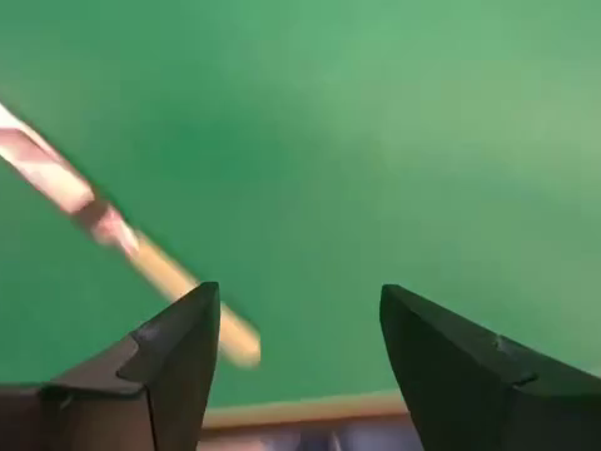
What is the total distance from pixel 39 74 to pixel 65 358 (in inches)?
6.05

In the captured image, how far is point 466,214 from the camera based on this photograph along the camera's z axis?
9.62 inches

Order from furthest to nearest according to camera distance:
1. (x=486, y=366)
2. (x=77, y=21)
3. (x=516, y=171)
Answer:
(x=516, y=171) > (x=77, y=21) > (x=486, y=366)

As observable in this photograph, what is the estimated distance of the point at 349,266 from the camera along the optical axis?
0.785 ft

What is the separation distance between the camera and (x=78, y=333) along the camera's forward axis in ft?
0.711

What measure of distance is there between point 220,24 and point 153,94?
0.146ft

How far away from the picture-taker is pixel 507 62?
0.714 ft

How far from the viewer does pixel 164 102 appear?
18.8 centimetres

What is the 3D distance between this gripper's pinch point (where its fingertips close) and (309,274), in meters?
0.126

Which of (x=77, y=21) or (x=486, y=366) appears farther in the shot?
(x=77, y=21)

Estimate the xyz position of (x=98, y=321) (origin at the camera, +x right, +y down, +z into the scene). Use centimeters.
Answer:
(-11.4, 5.4, 21.7)

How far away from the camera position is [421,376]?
0.086m

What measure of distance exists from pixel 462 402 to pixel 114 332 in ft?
0.660

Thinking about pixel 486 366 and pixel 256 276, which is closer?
pixel 486 366

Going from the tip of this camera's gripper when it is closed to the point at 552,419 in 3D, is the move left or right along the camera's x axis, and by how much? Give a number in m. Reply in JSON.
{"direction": "right", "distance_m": 0.032}

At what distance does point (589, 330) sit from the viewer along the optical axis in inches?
11.82

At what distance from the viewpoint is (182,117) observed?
0.191m

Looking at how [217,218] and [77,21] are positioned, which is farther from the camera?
[217,218]

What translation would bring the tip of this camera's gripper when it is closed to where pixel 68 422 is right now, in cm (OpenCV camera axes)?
(-2.2, -0.1, -7.3)

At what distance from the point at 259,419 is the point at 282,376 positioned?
3.7 centimetres

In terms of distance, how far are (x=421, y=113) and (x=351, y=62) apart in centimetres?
4.7

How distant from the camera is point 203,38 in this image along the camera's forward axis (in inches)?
7.17

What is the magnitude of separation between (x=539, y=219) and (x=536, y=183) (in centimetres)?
2.4

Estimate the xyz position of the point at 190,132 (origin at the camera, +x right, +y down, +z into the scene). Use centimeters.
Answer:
(-5.4, -4.6, 19.5)

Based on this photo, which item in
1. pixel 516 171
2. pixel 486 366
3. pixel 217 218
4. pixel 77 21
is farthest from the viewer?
pixel 516 171

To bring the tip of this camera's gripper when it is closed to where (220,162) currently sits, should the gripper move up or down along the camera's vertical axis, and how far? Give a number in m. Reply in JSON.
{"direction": "up", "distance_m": 0.052}

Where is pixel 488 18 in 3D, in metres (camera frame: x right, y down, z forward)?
(0.092, -0.102, 0.208)
